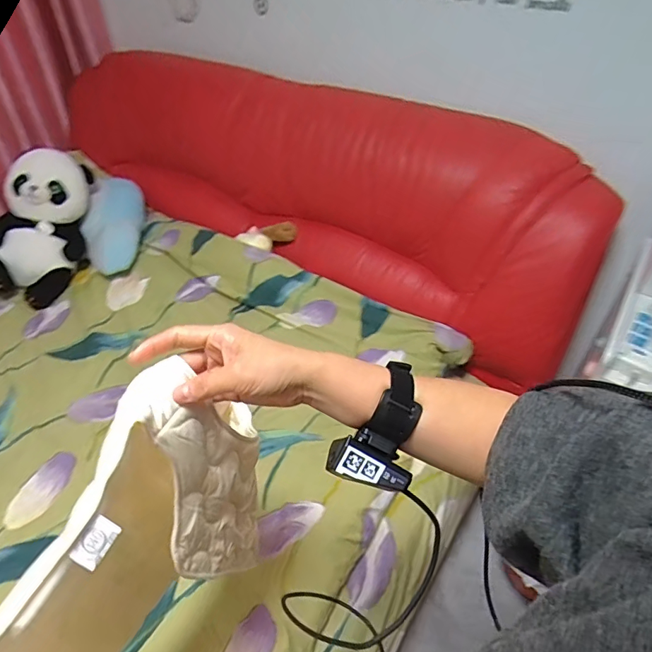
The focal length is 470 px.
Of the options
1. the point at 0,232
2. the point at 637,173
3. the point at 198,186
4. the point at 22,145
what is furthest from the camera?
the point at 22,145

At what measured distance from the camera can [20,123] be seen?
5.532 feet

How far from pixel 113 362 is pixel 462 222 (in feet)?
3.265

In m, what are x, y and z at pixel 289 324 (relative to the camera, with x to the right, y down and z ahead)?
(-0.099, -0.004, 1.253)

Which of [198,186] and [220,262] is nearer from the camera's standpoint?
[220,262]

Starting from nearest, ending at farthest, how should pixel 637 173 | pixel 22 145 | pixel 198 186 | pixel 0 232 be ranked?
pixel 637 173
pixel 0 232
pixel 198 186
pixel 22 145

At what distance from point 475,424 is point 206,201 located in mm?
1409

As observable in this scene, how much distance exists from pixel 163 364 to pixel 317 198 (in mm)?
1163

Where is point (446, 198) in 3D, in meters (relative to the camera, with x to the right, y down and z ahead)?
(0.304, -0.322, 1.182)

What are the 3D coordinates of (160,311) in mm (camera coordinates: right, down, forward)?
(-489, -42, 1377)

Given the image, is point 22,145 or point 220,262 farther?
point 22,145

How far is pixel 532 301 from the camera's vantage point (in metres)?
1.187

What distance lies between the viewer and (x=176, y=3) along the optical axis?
1514 mm

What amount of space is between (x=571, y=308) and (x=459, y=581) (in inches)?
34.05

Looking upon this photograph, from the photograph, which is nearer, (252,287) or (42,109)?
(252,287)

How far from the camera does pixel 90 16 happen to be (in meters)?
1.630

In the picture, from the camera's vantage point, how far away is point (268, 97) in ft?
4.770

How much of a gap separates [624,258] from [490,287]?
0.355 metres

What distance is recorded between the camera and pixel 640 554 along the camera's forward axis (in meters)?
0.216

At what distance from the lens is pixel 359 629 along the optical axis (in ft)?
2.888

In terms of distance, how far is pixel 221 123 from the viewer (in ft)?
5.247

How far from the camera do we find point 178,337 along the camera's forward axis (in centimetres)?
37.9

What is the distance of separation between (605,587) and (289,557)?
0.706 meters
